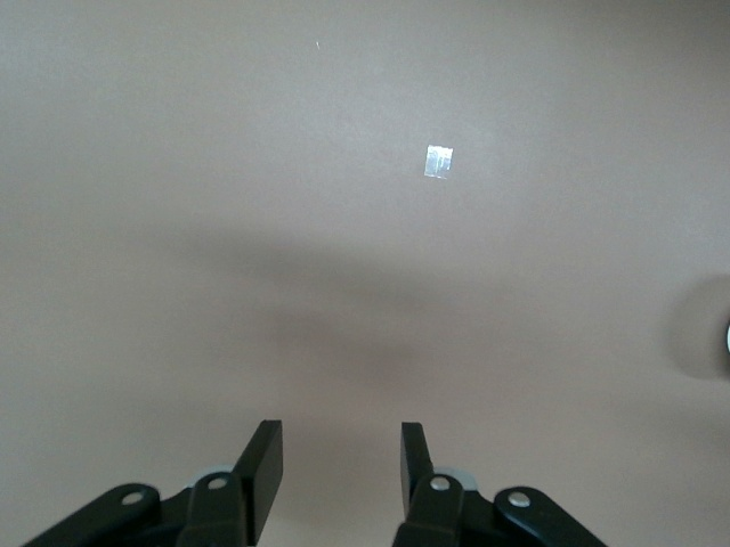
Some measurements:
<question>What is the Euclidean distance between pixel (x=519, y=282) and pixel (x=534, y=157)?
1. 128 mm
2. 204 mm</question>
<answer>1. 128 mm</answer>
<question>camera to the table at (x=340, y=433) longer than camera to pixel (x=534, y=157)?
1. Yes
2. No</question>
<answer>1. Yes</answer>
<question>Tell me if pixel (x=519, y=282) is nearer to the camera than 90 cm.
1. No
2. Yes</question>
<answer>2. Yes</answer>
